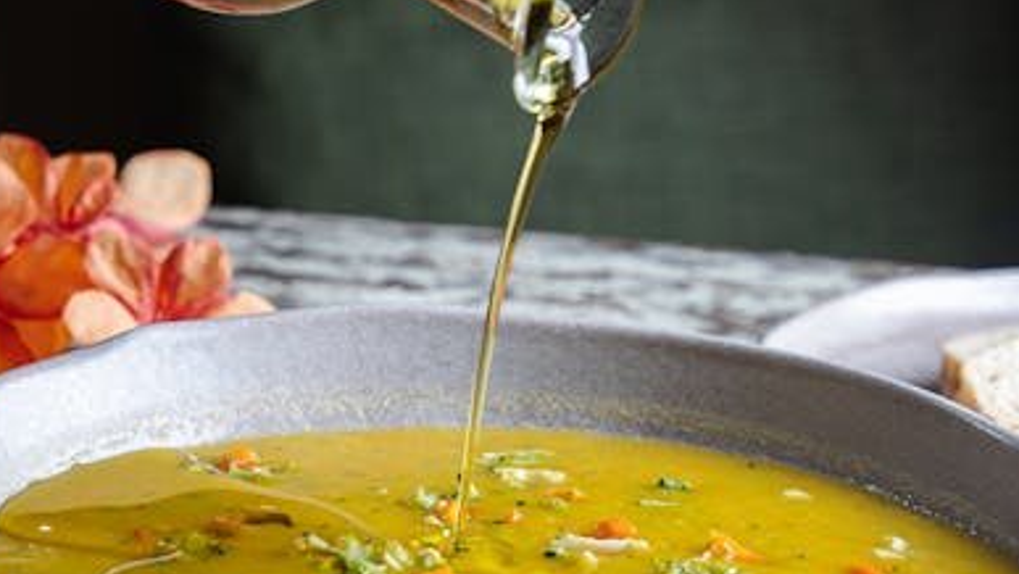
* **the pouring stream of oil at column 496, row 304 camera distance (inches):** 29
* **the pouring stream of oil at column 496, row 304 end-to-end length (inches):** 3
